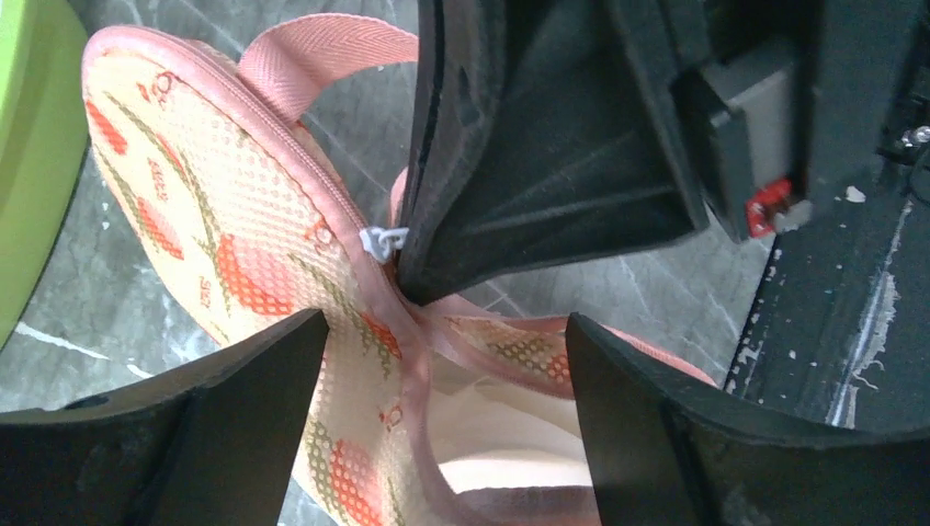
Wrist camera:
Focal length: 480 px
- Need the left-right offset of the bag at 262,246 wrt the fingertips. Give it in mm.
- Taken left-right from the claw, the bag is located 51 mm to the left.
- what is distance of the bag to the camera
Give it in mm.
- In camera coordinates, the bag has a depth of 133 mm.
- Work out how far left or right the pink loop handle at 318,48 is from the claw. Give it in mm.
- The TCP must translate sideways to align with the pink loop handle at 318,48, by 35 mm to the left.
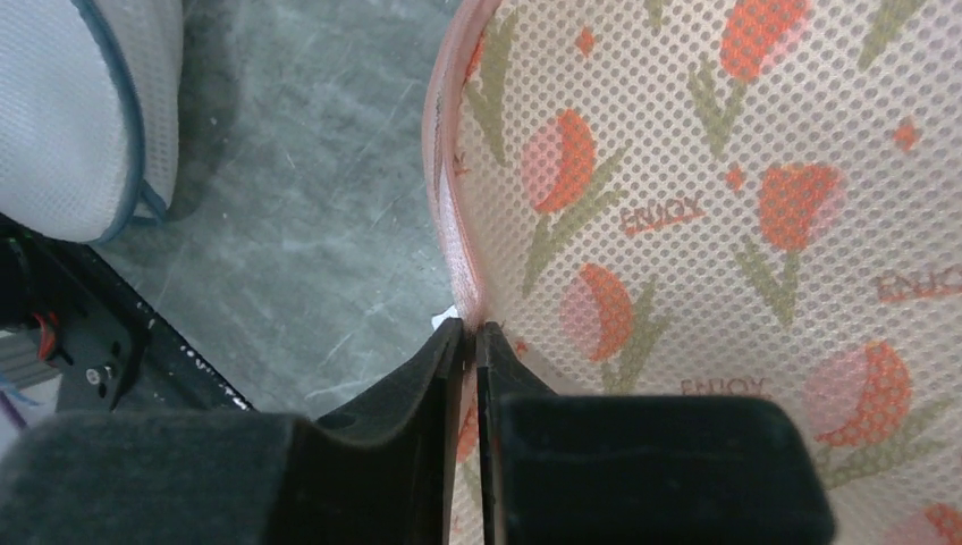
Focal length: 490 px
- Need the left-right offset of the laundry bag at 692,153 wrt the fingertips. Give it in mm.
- Taken left-right from the claw, the laundry bag at 692,153 is located 61 mm to the right.
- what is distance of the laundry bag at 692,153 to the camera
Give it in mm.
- In camera coordinates, the laundry bag at 692,153 has a depth of 135 mm.
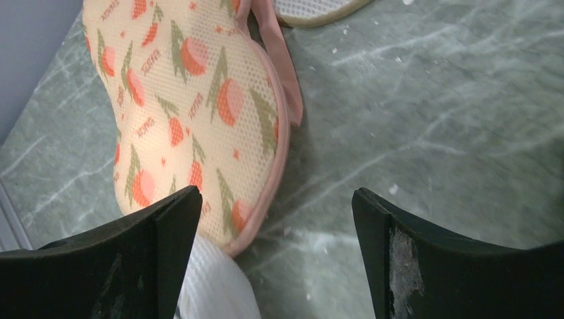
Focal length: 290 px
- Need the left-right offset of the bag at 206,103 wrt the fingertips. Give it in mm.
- Taken left-right from the claw, the bag at 206,103 is located 49 mm to the left.
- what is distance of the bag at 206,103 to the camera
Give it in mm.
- In camera coordinates, the bag at 206,103 has a depth of 194 mm.
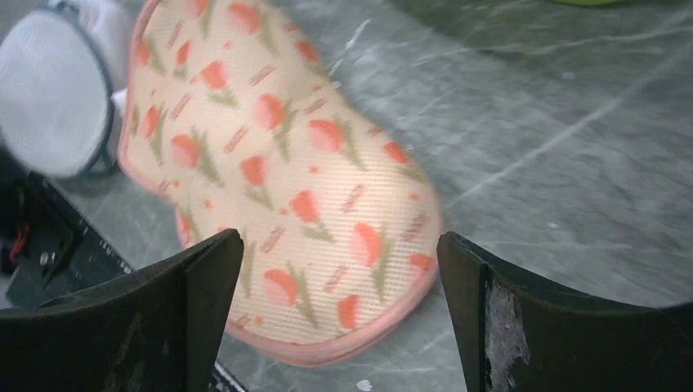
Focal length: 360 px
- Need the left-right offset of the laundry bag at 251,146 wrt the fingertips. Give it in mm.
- Taken left-right from the claw, the laundry bag at 251,146 is located 66 mm to the left.
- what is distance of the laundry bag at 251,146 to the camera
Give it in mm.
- In camera coordinates, the laundry bag at 251,146 has a depth of 249 mm.
